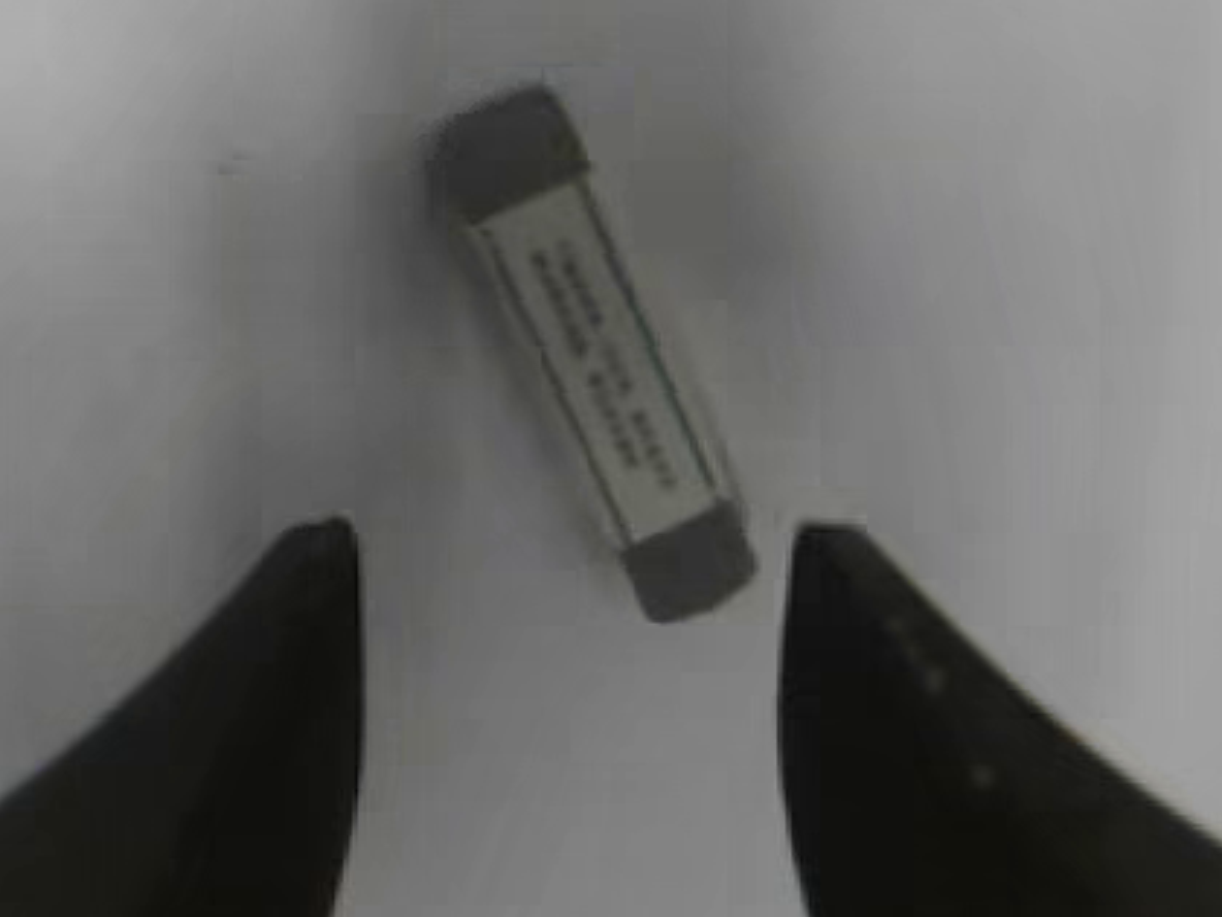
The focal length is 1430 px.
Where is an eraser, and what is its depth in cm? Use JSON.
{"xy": [513, 170], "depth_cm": 15.6}
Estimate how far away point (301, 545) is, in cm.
11.3
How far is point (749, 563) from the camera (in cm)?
17.3
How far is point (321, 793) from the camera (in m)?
0.103
